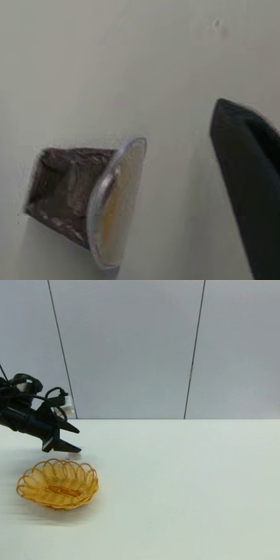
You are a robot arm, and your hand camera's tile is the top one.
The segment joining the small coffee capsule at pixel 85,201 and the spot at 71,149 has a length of 3 centimeters.
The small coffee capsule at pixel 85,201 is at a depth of 15 centimeters.
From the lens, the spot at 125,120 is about 18 centimeters away.
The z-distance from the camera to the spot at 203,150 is 18 centimeters.
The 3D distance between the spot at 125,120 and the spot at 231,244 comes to 5 centimeters.
